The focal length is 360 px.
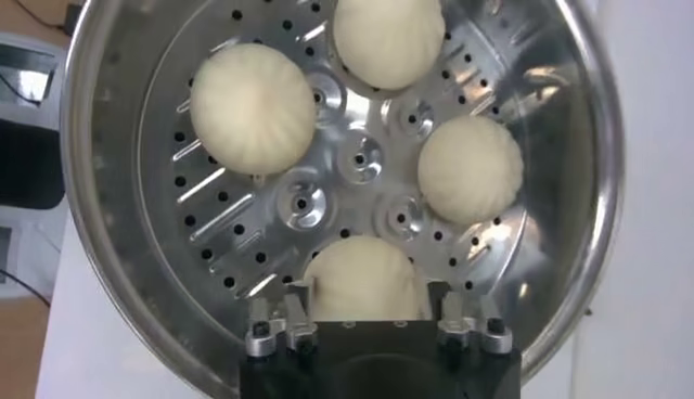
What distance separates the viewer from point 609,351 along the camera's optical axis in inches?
18.19

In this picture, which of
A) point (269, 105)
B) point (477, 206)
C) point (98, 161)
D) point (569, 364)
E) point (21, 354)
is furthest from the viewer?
point (21, 354)

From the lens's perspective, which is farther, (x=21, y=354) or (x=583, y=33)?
(x=21, y=354)

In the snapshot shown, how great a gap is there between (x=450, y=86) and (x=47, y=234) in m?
0.899

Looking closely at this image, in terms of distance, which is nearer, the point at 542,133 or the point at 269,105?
the point at 269,105

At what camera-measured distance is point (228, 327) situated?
23.5cm

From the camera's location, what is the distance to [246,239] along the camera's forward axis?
23.4 cm

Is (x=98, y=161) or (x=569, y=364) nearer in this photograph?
(x=98, y=161)

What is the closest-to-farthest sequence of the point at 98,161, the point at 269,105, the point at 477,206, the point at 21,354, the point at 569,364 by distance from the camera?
1. the point at 98,161
2. the point at 269,105
3. the point at 477,206
4. the point at 569,364
5. the point at 21,354

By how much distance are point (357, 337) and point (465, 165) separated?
0.133 m

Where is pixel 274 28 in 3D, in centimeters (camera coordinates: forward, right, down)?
(24.6, -5.2, -12.3)

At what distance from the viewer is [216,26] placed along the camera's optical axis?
236 mm

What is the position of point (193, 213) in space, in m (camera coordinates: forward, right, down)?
(0.227, -0.100, 0.004)

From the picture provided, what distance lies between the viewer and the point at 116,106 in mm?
188

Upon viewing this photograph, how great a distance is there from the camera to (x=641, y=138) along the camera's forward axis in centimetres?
48.9

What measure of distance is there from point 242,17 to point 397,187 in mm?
158

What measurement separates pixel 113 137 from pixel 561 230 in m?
0.272

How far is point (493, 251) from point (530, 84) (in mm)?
124

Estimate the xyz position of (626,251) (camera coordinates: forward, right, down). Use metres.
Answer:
(0.476, 0.372, 0.060)

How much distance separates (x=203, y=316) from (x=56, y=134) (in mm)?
803

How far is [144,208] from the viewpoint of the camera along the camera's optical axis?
0.696ft

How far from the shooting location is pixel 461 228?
26.5cm

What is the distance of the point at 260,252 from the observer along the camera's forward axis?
236 mm
